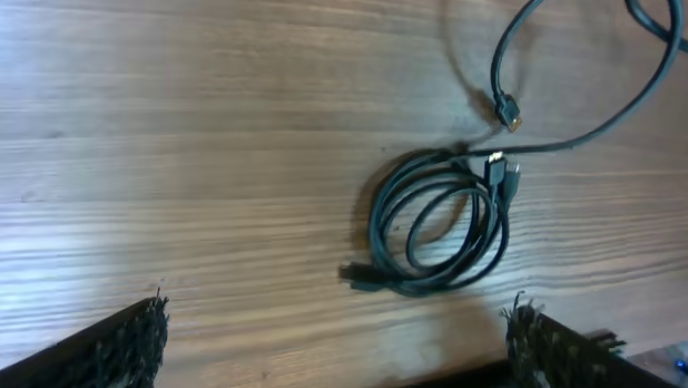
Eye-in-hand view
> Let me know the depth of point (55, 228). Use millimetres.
Maybe 216 millimetres.
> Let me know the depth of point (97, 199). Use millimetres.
Maybe 217 millimetres.
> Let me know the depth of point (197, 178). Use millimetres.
Maybe 231 millimetres.
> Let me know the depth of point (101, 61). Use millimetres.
Maybe 192 millimetres.
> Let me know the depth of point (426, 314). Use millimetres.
Maybe 345 millimetres.
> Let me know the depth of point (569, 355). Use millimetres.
Maybe 72 millimetres.
